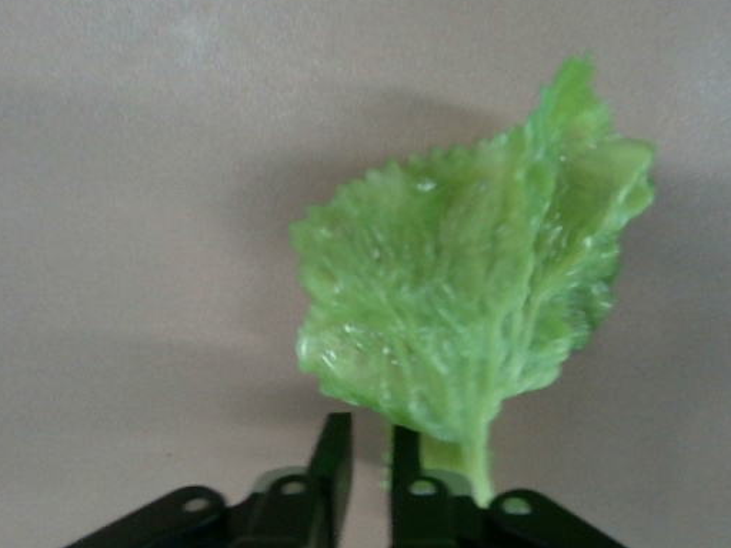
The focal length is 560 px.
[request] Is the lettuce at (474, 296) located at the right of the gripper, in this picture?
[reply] Yes.
